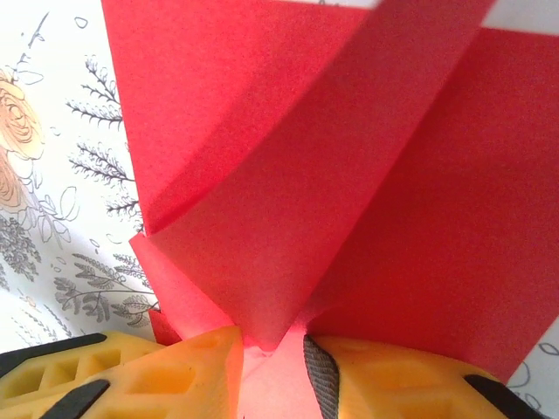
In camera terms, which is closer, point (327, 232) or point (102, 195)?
point (327, 232)

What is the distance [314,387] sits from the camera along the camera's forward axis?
0.083 metres

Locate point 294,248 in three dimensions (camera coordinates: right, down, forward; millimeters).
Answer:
(3, 8, 74)

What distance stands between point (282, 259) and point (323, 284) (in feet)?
0.035

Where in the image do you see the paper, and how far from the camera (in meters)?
[349,175], 0.061 meters

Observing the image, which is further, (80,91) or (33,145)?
(33,145)

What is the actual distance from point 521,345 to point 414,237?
0.028m

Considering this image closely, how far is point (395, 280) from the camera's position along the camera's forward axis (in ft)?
0.220

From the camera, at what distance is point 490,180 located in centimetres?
5.2

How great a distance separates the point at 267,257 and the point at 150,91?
45 millimetres

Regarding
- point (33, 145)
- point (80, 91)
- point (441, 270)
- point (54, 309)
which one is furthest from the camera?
point (54, 309)

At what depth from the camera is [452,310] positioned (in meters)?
0.064

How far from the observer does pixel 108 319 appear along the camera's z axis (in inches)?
5.77

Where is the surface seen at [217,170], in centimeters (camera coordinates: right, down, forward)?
(-1.4, -0.8, 7.5)

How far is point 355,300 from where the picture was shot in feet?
0.242

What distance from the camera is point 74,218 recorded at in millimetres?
119

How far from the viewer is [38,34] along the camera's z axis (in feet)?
0.274

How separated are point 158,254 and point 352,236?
6.0cm
